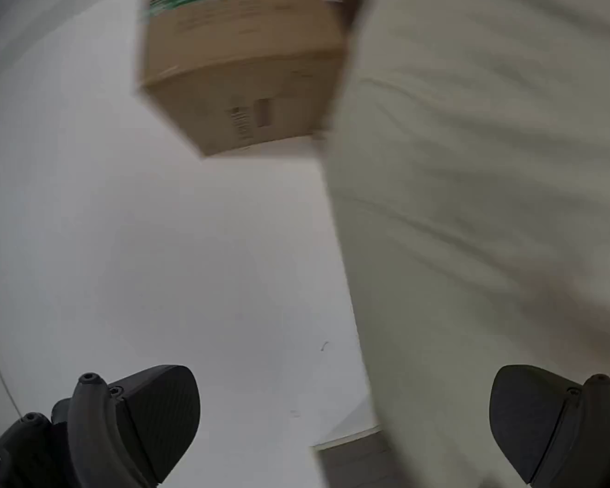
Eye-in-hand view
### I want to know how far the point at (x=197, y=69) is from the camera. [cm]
46.6 cm.

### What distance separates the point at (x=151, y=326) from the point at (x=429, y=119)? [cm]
123.7 cm.

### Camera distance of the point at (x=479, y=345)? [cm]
29.6 cm.

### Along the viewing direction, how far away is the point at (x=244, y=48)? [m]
0.482 m.

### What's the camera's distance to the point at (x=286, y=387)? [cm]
112.0 cm.

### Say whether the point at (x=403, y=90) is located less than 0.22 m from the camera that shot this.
No.

